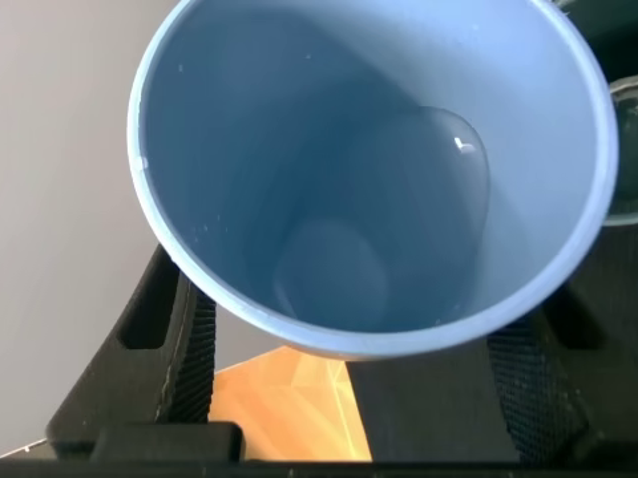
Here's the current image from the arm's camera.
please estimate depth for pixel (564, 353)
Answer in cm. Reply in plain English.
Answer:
The depth is 8.0 centimetres.
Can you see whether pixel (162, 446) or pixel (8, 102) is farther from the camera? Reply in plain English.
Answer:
Pixel (8, 102) is further.
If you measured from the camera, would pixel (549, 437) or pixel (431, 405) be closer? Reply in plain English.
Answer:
Pixel (549, 437) is closer to the camera.
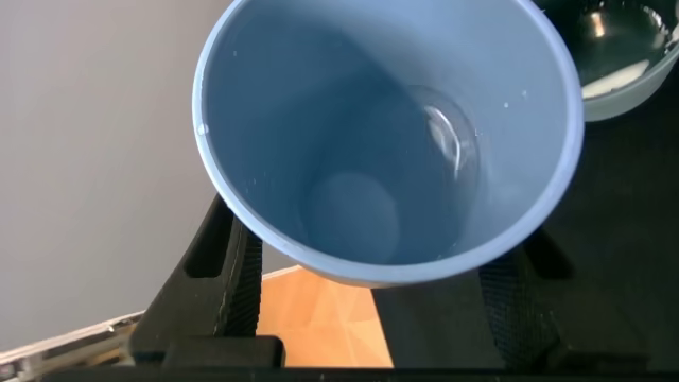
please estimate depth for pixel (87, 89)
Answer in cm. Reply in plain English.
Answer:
The depth is 26.3 centimetres.
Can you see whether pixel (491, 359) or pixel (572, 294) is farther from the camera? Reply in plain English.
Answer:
Pixel (491, 359) is further.
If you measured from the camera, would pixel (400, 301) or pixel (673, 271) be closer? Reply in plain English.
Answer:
Pixel (673, 271) is closer to the camera.
